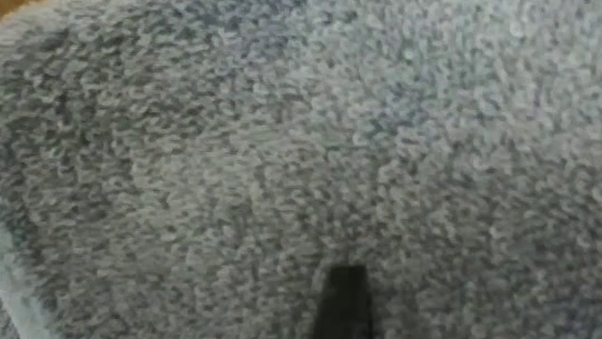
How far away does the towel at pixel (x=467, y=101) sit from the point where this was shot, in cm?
That's 16.7 centimetres.
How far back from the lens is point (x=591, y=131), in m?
Depth: 0.158 metres.
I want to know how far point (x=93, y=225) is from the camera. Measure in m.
Maybe 0.194 metres.
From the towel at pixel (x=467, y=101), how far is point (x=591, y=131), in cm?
Straight line: 2.6 centimetres.
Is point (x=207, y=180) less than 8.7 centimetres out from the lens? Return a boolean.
False
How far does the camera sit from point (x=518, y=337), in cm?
I'd say 16.2 centimetres.
